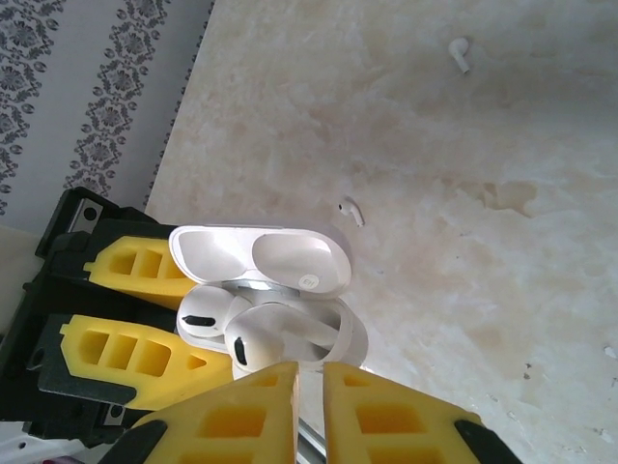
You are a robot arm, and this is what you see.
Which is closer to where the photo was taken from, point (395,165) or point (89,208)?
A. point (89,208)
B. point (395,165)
A
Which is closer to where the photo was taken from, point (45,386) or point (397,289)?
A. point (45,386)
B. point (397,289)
A
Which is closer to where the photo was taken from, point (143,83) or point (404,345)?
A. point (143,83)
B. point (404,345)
B
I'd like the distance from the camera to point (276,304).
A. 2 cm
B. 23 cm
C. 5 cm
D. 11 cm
D
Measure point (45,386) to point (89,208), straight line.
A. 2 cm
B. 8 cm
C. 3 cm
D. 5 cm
B
